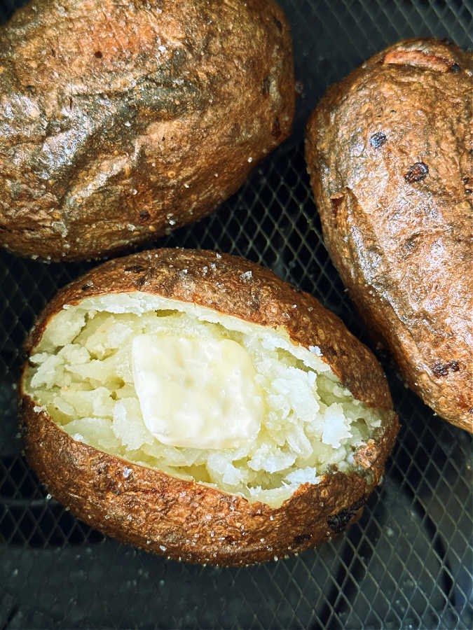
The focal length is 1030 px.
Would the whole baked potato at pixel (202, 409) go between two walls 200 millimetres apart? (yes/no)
Yes.
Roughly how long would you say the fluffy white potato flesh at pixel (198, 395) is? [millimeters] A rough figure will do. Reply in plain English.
Lengthwise, the fluffy white potato flesh at pixel (198, 395) comes in at around 107 millimetres.
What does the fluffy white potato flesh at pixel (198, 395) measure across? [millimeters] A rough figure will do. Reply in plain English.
To fit around the fluffy white potato flesh at pixel (198, 395), the fingers should spread 51 millimetres.
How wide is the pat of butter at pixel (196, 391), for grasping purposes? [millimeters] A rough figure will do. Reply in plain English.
The width of the pat of butter at pixel (196, 391) is 36 millimetres.
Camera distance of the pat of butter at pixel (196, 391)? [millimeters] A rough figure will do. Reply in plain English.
The distance between the lens and the pat of butter at pixel (196, 391) is 309 millimetres.
